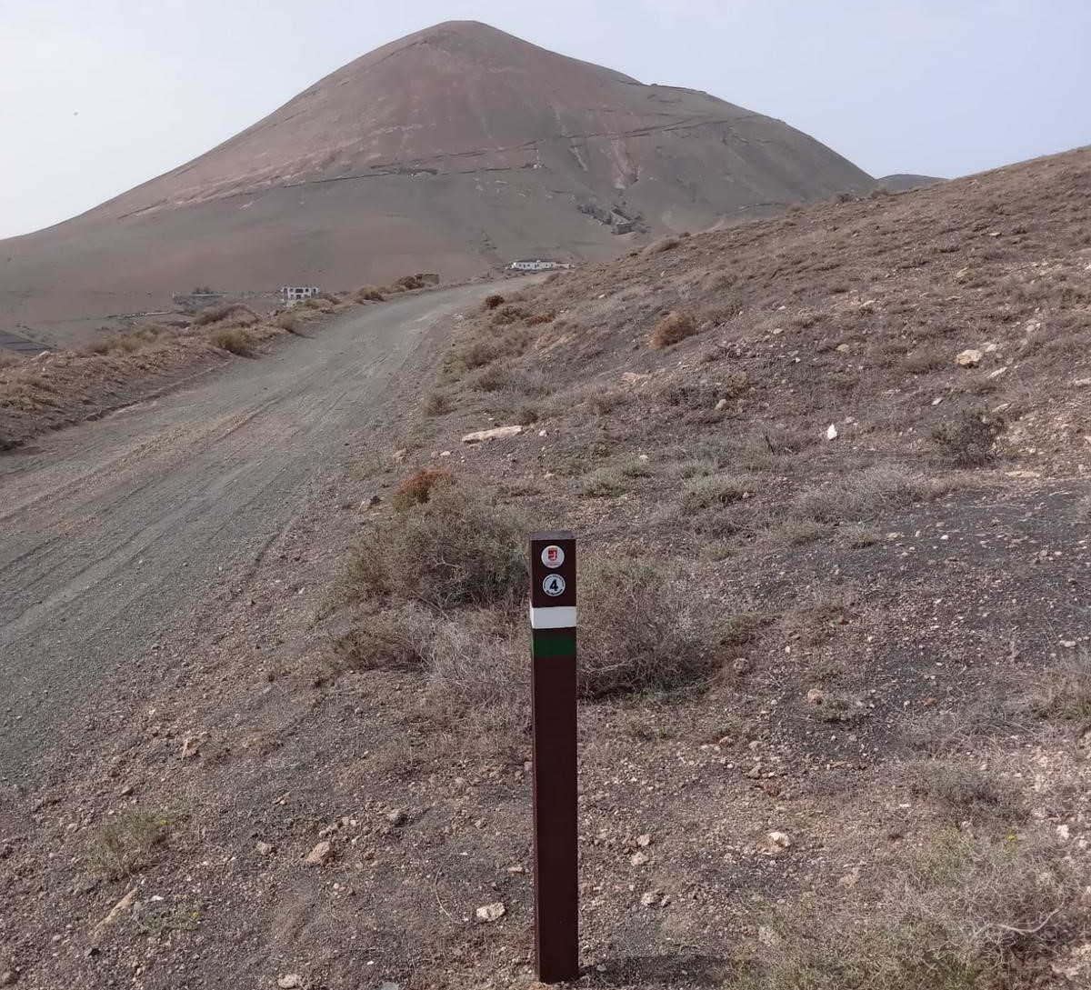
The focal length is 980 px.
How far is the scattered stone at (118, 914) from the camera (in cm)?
397.1
